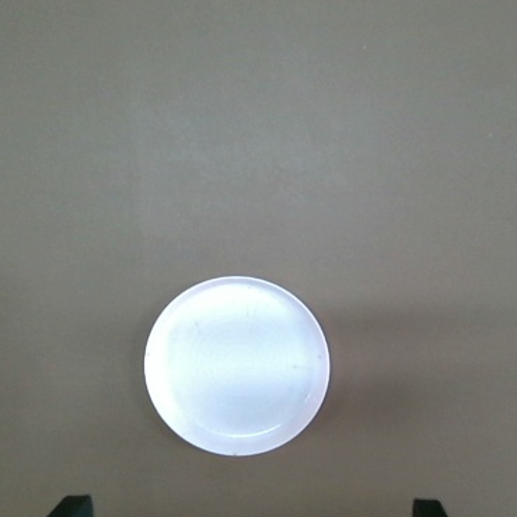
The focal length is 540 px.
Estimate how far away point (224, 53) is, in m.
0.515
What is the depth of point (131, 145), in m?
0.525
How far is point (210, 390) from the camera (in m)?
0.564
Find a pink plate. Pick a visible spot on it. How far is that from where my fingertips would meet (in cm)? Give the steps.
Where the fingertips would meet: pixel (259, 512), depth ≈ 16.4 cm
Pink plate: pixel (237, 366), depth ≈ 56.1 cm
Ahead = object depth - fingertip depth = 56.1 - 16.4 = 39.7 cm
Right of the fingertips ≈ -4.9 cm
Down from the fingertips ≈ -0.7 cm
Total distance = √(ahead² + right² + down²) = √(39.7² + (-4.9)² + (-0.7)²) = 40.0 cm
